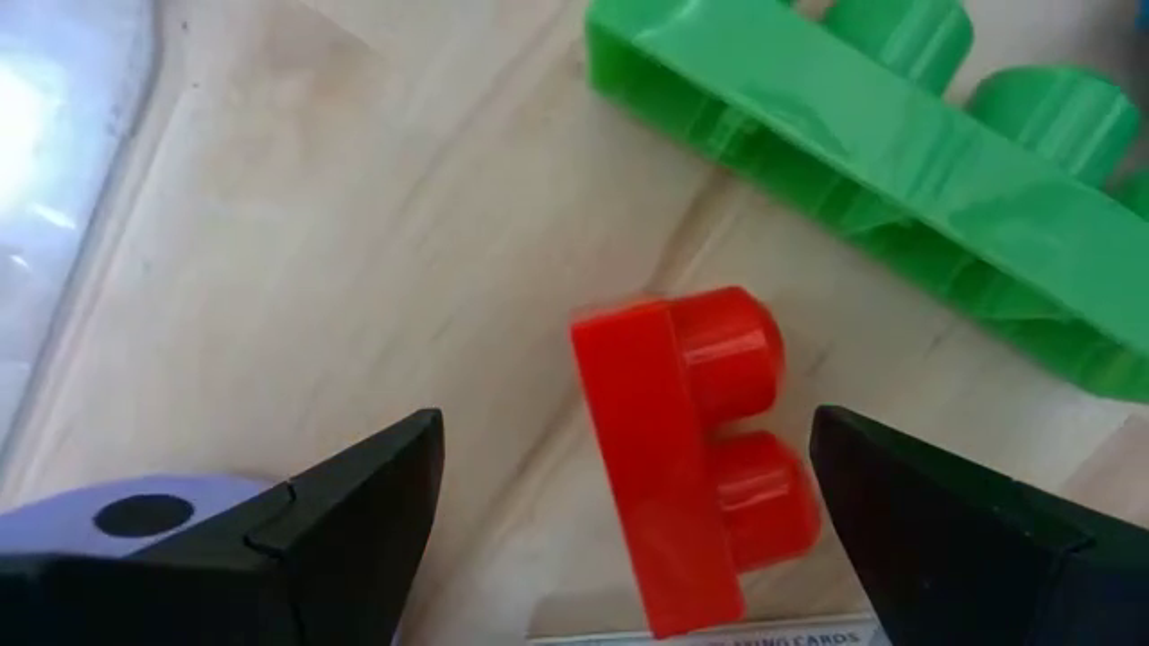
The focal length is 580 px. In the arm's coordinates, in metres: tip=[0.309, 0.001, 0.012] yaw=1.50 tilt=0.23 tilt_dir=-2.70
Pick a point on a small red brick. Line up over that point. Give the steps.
Small red brick: pixel (692, 451)
Spot straight below the gripper: (633, 429)
Offset right in the image ~ 0.011 m
Offset up in the image ~ -0.003 m
Image right, in the arm's axes = (cos(yaw), sin(yaw)) = (cos(1.50), sin(1.50)) = (0.071, 0.997)
Image up, in the arm's axes = (-sin(yaw), cos(yaw)) = (-0.997, 0.071)
Move = offset right * image right + offset up * image up = 0.011 * (0.071, 0.997) + (-0.003) * (-0.997, 0.071) = (0.004, 0.011) m
New position = tip + move = (0.309, 0.001) + (0.004, 0.011) = (0.313, 0.012) m
Length of the move = sqrt(0.004**2 + 0.011**2) = 0.012 m
Lined up already (within 0.02 m)? 0.012 < 0.02, so yes
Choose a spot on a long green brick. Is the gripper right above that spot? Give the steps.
Long green brick: pixel (900, 162)
Spot straight below the gripper: (633, 429)
Offset right in the image ~ 0.043 m
Offset up in the image ~ 0.047 m
Image right, in the arm's axes = (cos(yaw), sin(yaw)) = (cos(1.50), sin(1.50)) = (0.071, 0.997)
Image up, in the arm's axes = (-sin(yaw), cos(yaw)) = (-0.997, 0.071)
Move = offset right * image right + offset up * image up = 0.043 * (0.071, 0.997) + 0.047 * (-0.997, 0.071) = (-0.044, 0.046) m
New position = tip + move = (0.309, 0.001) + (-0.044, 0.046) = (0.265, 0.047) m
Length of the move = sqrt((-0.044)**2 + 0.046**2) = 0.064 m
Lined up (within 0.02 m)? 0.064 >= 0.02, so no
